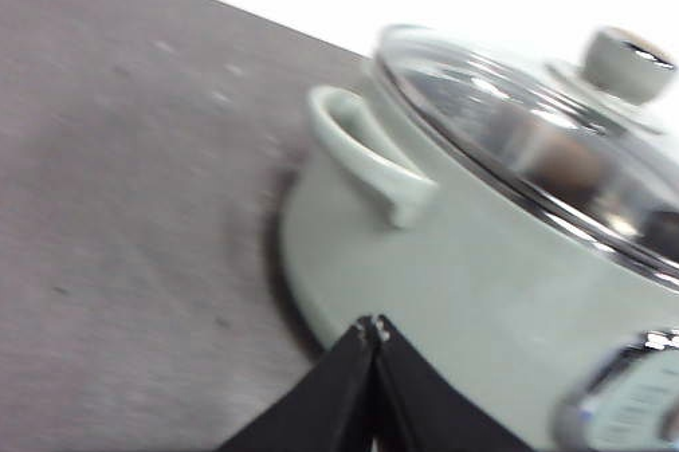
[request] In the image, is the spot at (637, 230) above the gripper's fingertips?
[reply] yes
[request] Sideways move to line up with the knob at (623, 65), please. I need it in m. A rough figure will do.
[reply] right 0.12
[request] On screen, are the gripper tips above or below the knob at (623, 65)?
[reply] below
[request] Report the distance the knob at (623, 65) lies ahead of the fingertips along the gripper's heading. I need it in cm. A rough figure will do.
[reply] 18
